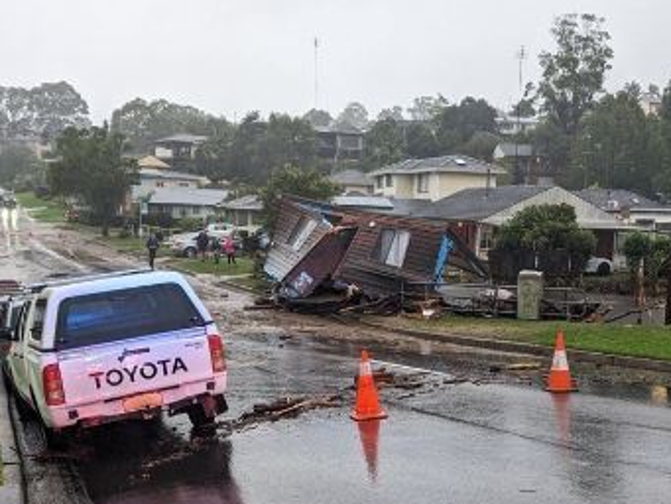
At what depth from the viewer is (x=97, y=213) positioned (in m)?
82.6

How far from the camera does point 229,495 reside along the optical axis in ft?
27.5

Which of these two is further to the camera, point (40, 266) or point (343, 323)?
point (40, 266)

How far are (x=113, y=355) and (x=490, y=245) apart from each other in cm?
3530

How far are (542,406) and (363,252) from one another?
52.4ft

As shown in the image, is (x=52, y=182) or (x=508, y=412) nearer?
(x=508, y=412)

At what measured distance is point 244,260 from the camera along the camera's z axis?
169ft

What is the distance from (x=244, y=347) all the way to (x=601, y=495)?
12986mm

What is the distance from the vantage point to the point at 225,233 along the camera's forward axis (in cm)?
5851

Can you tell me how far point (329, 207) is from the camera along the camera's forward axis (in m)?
31.3

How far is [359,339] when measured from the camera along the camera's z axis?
71.2 feet

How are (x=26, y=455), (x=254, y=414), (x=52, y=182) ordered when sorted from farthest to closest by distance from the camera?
(x=52, y=182) > (x=254, y=414) > (x=26, y=455)

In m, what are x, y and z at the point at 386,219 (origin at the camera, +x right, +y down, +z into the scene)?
(1.44, -0.91, 28.08)

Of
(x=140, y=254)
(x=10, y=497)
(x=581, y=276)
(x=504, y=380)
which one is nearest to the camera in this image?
(x=10, y=497)

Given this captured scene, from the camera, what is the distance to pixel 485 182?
74.7 meters

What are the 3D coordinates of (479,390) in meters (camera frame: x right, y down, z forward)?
(2.02, 1.95, 13.91)

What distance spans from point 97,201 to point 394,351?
2431 inches

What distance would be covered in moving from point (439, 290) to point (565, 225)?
13789mm

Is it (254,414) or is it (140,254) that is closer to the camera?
(254,414)

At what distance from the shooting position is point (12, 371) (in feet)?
43.4

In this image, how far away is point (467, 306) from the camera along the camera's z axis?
25.5 meters

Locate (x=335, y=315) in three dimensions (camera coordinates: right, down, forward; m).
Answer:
(0.01, 1.71, 26.86)

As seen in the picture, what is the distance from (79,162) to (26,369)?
6632 cm
